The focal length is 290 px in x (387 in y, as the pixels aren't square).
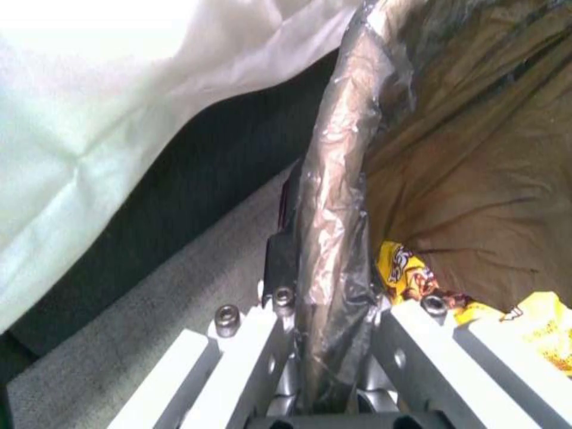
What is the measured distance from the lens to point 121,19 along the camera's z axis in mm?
89

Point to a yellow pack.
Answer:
[404,271]

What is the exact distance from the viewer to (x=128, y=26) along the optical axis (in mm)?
91

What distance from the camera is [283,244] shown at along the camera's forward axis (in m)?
0.12
